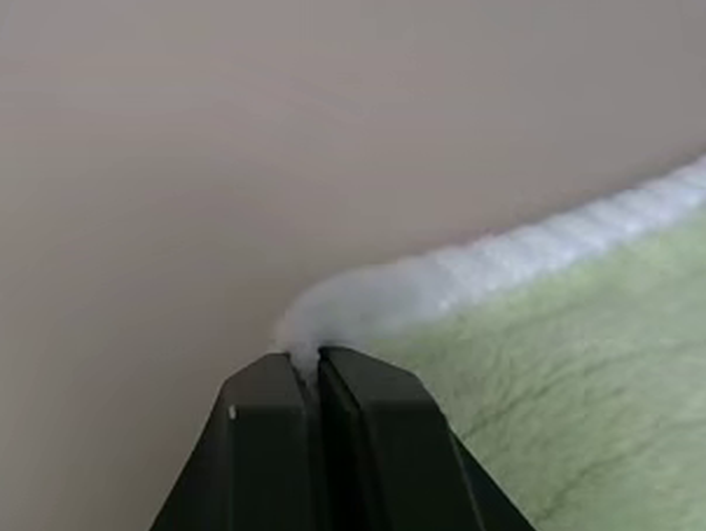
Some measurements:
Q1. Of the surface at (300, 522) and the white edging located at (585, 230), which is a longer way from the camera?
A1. The white edging located at (585, 230)

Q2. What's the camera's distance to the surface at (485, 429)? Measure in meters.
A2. 0.103 meters

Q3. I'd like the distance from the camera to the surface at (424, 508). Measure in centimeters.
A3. 6.6 centimeters

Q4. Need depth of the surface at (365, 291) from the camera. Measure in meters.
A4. 0.109 meters

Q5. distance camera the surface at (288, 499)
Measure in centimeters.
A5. 6.6 centimeters

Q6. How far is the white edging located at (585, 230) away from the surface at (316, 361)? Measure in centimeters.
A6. 5.1 centimeters

